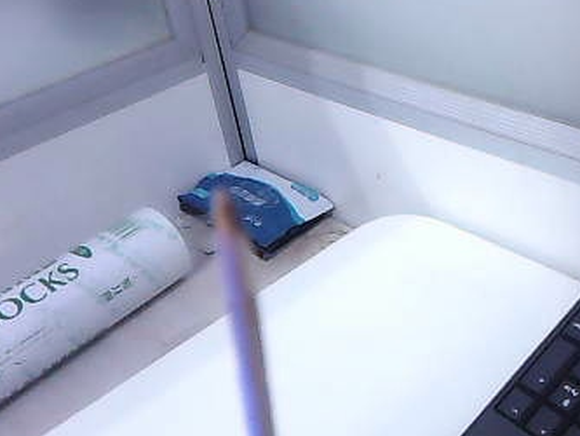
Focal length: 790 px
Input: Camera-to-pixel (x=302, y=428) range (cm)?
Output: 46.4cm
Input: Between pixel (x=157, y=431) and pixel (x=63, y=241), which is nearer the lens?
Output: pixel (x=157, y=431)
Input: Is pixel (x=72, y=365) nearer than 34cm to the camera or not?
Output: no
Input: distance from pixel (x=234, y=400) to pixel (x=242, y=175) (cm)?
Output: 32.8cm
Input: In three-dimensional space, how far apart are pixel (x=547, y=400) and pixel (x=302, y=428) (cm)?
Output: 14.5cm
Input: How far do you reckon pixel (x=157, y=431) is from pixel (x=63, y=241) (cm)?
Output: 26.9cm
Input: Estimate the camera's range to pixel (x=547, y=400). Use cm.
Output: 40.7cm
